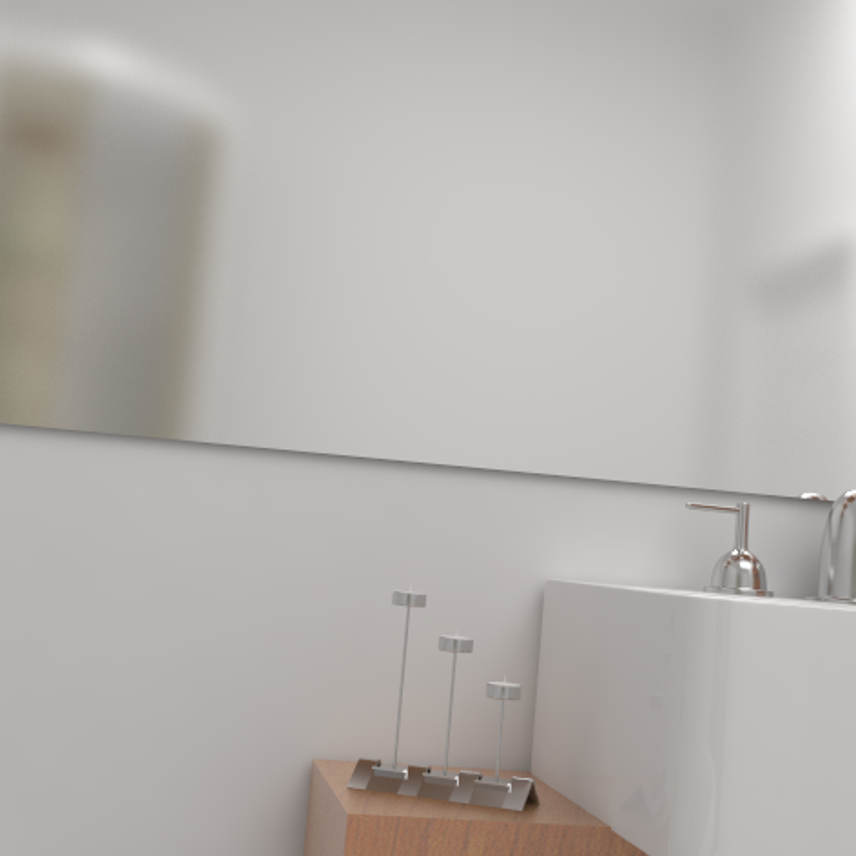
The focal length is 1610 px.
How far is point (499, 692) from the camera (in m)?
1.57
